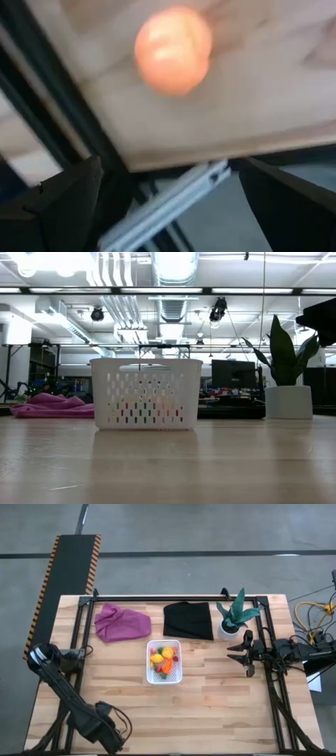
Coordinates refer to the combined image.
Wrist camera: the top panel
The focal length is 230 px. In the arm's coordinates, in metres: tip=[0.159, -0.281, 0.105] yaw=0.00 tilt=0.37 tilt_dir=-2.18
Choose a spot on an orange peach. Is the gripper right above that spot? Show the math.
Orange peach: at (173, 48)
Spot straight below the gripper: (185, 94)
Offset right in the picture: about -0.010 m
Offset up in the picture: about 0.033 m
Picture right, in the arm's axes = (cos(yaw), sin(yaw)) = (cos(0.00), sin(0.00)) = (1.000, 0.000)
Picture up, in the arm's axes = (-sin(yaw), cos(yaw)) = (0.000, 1.000)
Move = offset right * picture right + offset up * picture up = -0.010 * (1.000, 0.000) + 0.033 * (0.000, 1.000) = (-0.010, 0.033) m
Target = tip + move = (0.159, -0.281) + (-0.010, 0.033) = (0.149, -0.248) m
Length of the move = sqrt((-0.010)^2 + 0.033^2) = 0.034 m
Lined up (within 0.02 m)? 0.034 >= 0.02, so no
